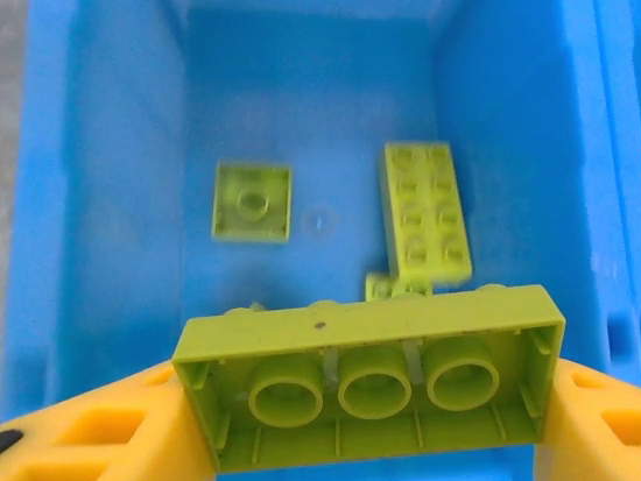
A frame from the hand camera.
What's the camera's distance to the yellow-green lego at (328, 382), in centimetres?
8.2 cm
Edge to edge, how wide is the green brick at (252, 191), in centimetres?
3.1 cm
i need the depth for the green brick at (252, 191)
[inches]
7.6 in
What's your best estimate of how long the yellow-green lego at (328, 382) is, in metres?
0.063 m
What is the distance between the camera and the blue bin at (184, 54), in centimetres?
21.9 cm
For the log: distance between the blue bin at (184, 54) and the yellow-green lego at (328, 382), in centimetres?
19.2 cm
